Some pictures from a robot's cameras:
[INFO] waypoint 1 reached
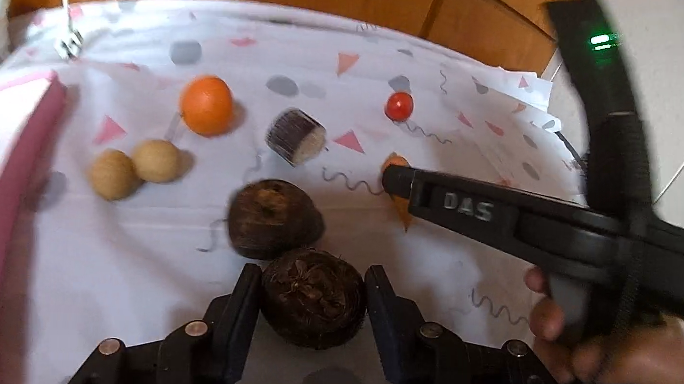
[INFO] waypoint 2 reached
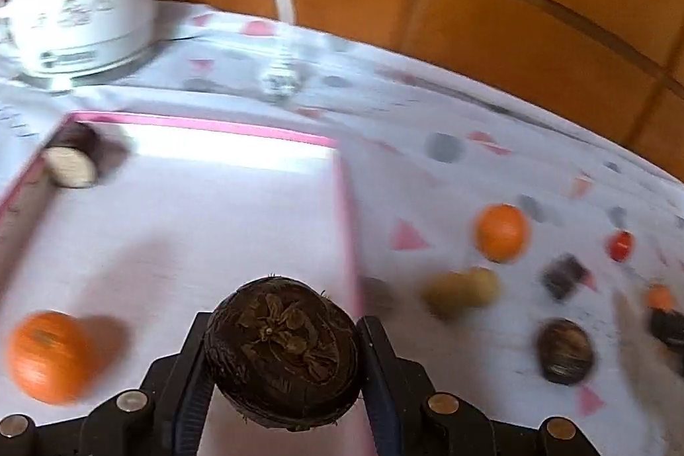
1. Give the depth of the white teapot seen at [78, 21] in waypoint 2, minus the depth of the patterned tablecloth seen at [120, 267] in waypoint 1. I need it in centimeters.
17.4 centimeters.
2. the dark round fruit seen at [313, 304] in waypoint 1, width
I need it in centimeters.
3.7 centimeters.
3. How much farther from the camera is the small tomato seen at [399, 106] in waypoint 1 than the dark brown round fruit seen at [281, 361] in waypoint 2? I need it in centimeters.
17.6 centimeters.
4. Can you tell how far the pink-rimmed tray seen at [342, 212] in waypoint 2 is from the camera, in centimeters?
22.4 centimeters.
